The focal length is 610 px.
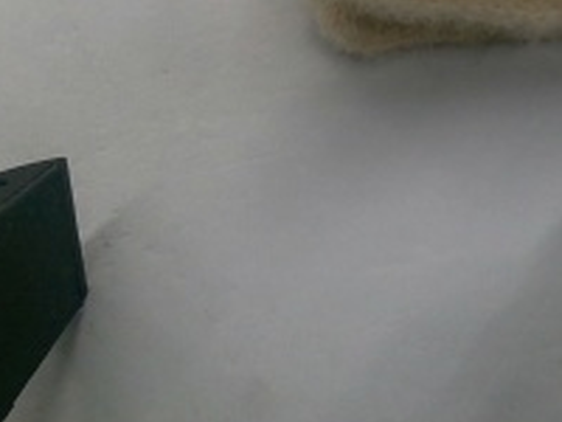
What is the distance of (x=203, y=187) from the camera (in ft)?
0.339

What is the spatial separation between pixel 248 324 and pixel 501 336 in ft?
0.125

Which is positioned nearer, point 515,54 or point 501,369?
point 501,369

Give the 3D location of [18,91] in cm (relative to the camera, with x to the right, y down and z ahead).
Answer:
(-4.7, -2.2, 11.4)

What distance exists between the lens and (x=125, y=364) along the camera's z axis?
0.301 ft

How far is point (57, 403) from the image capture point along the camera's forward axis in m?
0.090

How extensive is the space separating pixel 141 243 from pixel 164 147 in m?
0.018

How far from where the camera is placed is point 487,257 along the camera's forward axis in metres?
0.095

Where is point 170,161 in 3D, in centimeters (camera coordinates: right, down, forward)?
(-1.9, -0.8, 10.6)

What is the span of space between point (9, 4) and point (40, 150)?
35 millimetres

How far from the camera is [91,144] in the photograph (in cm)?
10.8

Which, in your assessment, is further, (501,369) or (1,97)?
(1,97)

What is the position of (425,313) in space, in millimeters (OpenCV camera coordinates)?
(22, 16, 92)

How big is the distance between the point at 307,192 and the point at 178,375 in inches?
1.38

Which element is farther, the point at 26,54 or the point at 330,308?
the point at 26,54

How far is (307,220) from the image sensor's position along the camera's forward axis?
0.327ft

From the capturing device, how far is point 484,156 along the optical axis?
10.3 cm

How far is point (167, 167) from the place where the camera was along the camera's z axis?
0.105m

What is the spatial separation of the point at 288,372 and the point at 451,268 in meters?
0.030

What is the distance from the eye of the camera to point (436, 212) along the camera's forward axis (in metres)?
0.099

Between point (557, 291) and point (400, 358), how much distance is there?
2.7 cm
